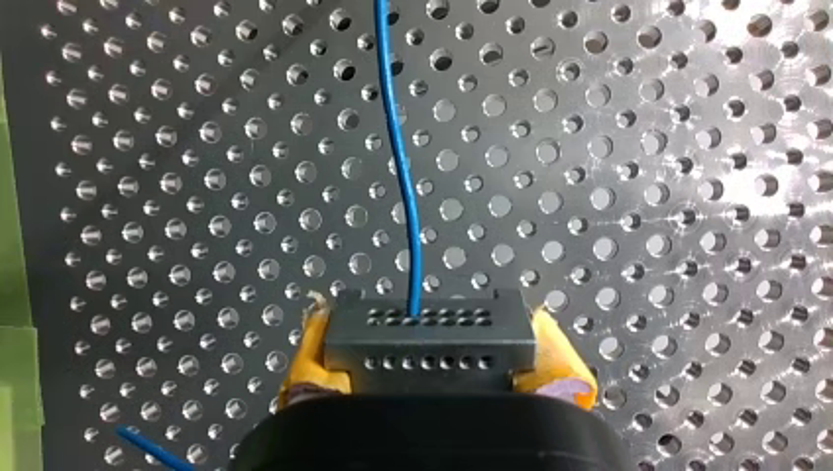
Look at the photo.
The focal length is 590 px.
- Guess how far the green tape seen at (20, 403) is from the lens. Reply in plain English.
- It's roughly 27.3 centimeters from the lens.
